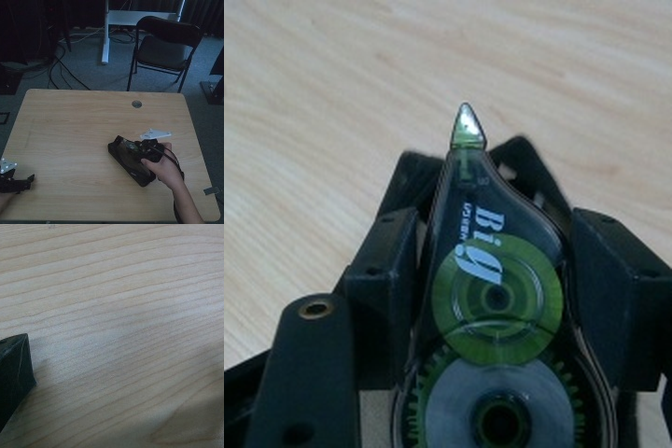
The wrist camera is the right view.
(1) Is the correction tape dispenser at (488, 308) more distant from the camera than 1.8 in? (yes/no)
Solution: Yes
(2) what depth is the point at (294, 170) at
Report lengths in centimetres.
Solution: 28
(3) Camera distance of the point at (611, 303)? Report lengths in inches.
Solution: 3
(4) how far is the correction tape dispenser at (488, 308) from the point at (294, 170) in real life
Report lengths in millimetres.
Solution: 238
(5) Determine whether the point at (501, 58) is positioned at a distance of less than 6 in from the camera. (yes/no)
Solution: No
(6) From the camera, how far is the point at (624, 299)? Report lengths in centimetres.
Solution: 7
